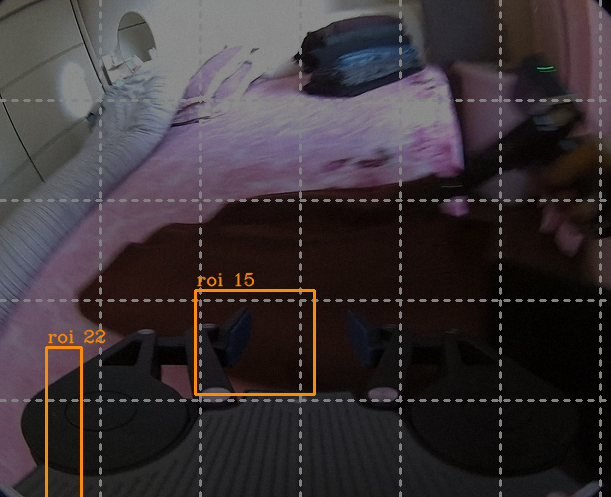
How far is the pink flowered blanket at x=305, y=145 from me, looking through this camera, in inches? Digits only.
19.6
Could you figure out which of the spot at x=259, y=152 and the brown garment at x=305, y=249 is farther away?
spot at x=259, y=152
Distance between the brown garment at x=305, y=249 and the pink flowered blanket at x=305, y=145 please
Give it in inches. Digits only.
10.7
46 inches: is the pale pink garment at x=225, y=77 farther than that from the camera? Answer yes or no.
no
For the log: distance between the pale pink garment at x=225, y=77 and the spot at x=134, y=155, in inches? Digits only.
18.2
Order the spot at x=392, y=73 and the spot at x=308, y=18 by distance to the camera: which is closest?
spot at x=392, y=73
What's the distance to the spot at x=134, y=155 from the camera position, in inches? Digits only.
27.8
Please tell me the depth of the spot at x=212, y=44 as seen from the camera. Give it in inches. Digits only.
37.6
